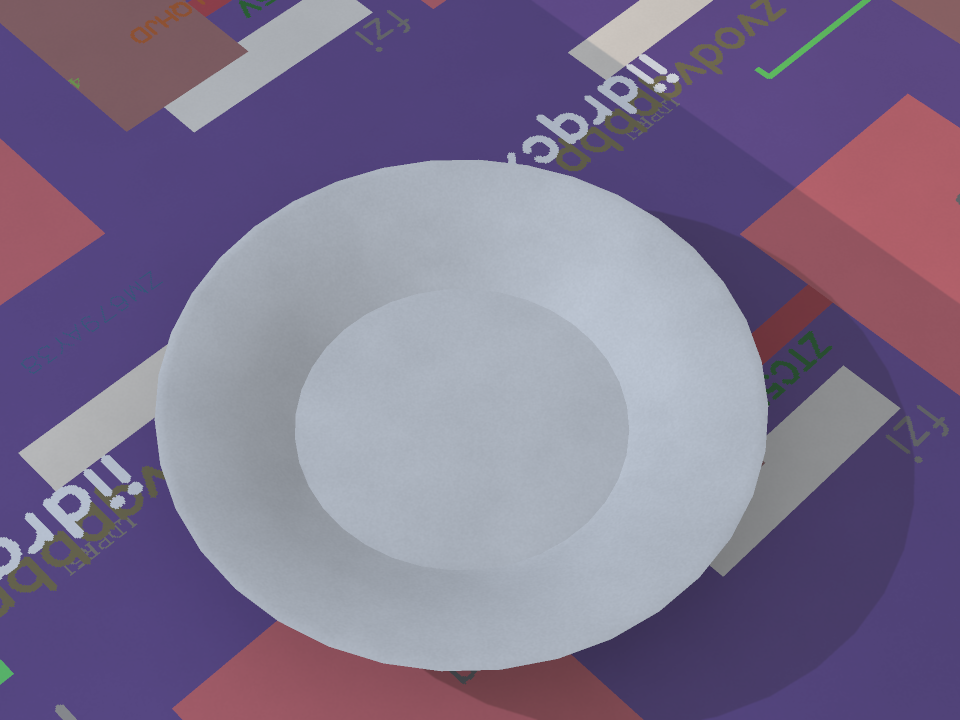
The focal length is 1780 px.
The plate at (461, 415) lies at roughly 18.5 inches from the camera.
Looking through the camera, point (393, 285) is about 19.4 inches away.
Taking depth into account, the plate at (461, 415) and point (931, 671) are 5.3 inches apart.
